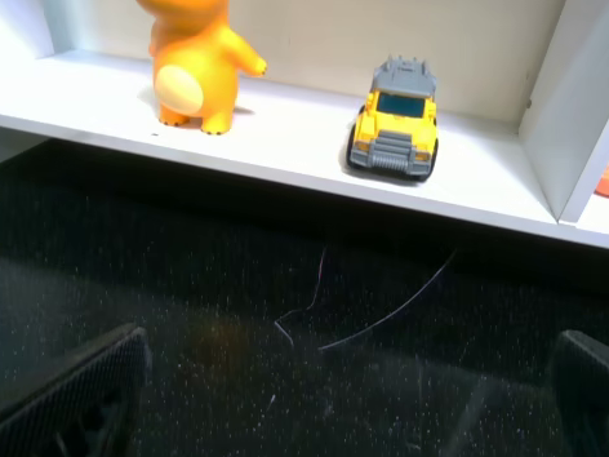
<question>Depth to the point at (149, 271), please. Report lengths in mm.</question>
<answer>345 mm from the camera.</answer>
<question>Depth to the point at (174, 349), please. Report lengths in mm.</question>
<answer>284 mm from the camera.</answer>
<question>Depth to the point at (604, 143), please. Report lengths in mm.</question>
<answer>254 mm from the camera.</answer>
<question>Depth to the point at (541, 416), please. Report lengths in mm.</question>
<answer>260 mm from the camera.</answer>
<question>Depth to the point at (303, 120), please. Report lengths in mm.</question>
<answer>383 mm from the camera.</answer>
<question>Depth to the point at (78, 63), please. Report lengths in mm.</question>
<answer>467 mm from the camera.</answer>
